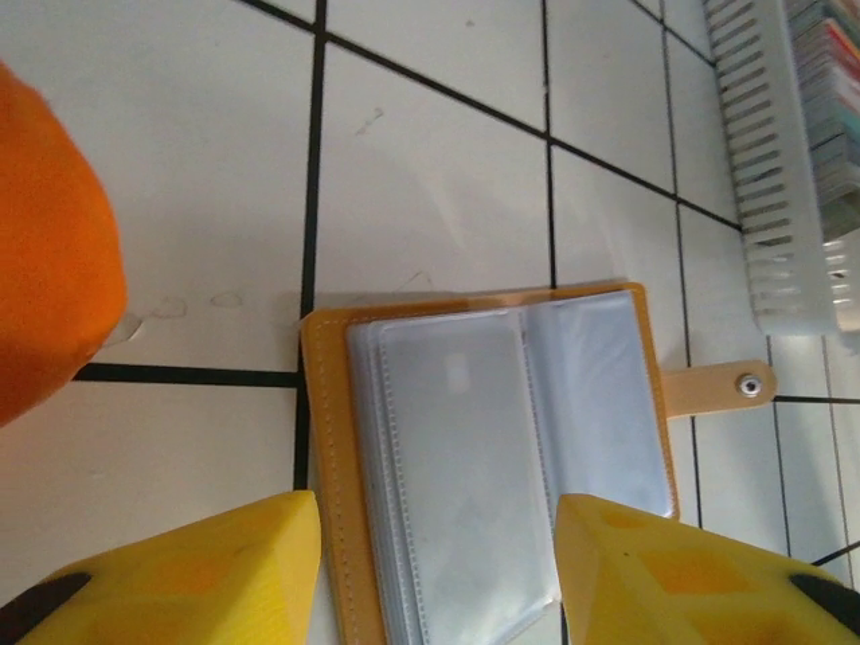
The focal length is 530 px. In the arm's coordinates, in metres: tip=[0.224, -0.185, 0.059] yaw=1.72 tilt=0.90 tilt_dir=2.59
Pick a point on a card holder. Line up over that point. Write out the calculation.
Card holder: pixel (497, 410)
Going straight down, the gripper lands at: (311, 491)
Offset right in the image ≈ 0.058 m
Offset up in the image ≈ 0.021 m
Image right, in the arm's axes = (cos(yaw), sin(yaw)) = (cos(1.72), sin(1.72)) = (-0.149, 0.989)
Image up, in the arm's axes = (-sin(yaw), cos(yaw)) = (-0.989, -0.149)
Move = offset right × image right + offset up × image up = 0.058 × (-0.149, 0.989) + 0.021 × (-0.989, -0.149) = (-0.029, 0.054) m
Goal = tip + move = (0.224, -0.185) + (-0.029, 0.054) = (0.195, -0.131) m
Distance to move = √((-0.029)² + 0.054²) = 0.061 m
Already lined up (within 0.02 m)? 0.061 ≥ 0.02, so no
